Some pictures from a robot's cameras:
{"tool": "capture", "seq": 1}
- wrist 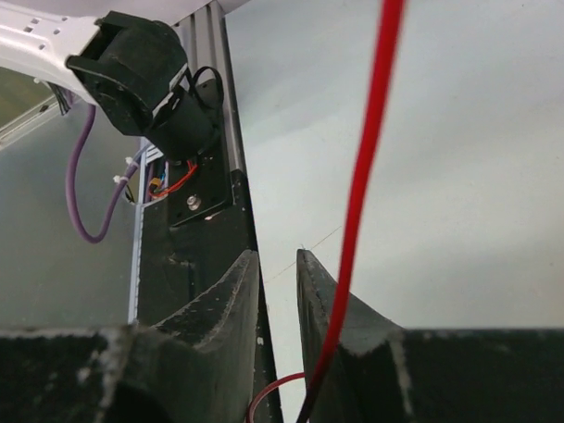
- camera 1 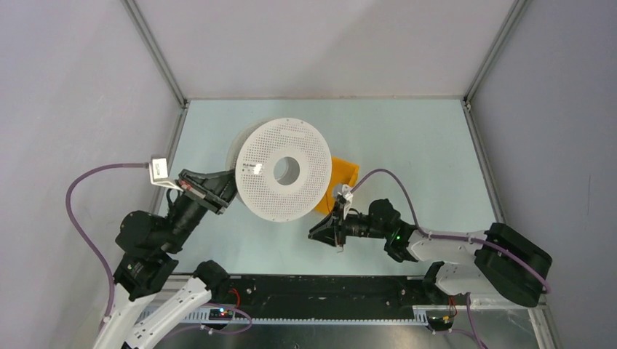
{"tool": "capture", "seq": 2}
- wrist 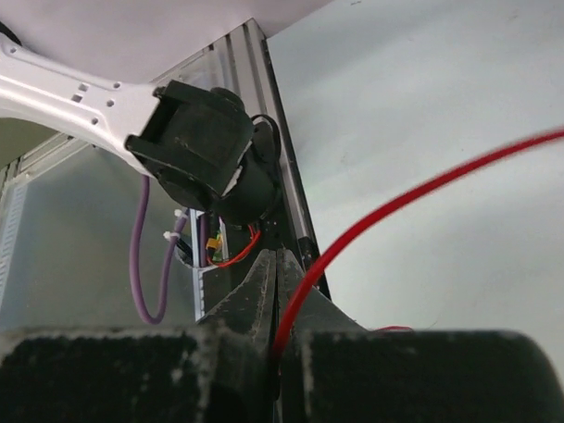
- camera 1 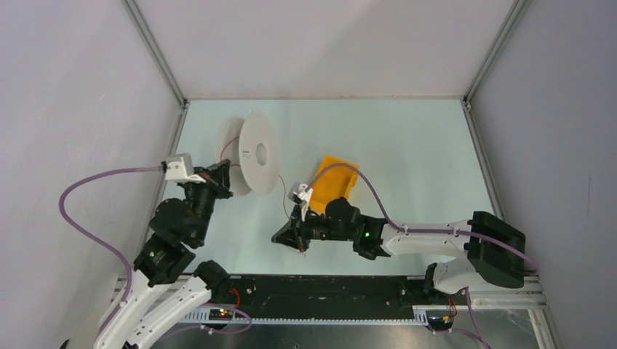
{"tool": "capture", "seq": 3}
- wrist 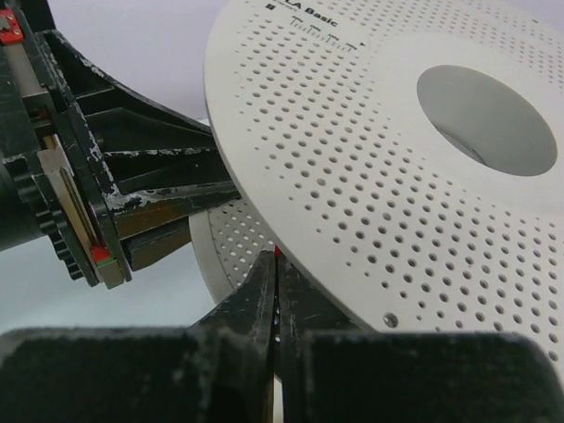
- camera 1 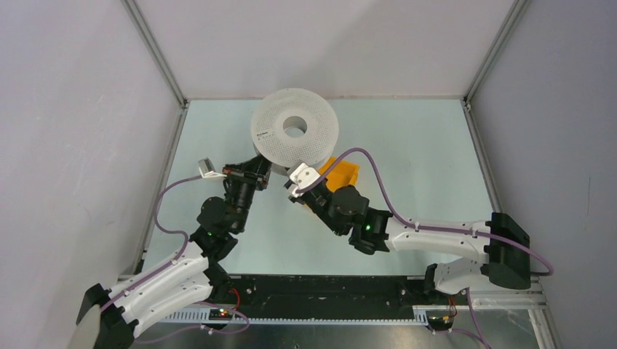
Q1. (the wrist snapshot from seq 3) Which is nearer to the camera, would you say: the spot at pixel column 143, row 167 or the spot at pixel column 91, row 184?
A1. spot at pixel column 91, row 184

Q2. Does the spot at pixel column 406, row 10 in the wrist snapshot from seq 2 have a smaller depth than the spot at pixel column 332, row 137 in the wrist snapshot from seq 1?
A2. No.

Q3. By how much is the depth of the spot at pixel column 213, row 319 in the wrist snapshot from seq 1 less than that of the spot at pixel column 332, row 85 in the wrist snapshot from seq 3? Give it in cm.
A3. 4.9

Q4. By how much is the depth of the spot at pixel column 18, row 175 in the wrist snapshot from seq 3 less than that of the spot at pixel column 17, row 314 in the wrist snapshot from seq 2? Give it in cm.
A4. 41.0

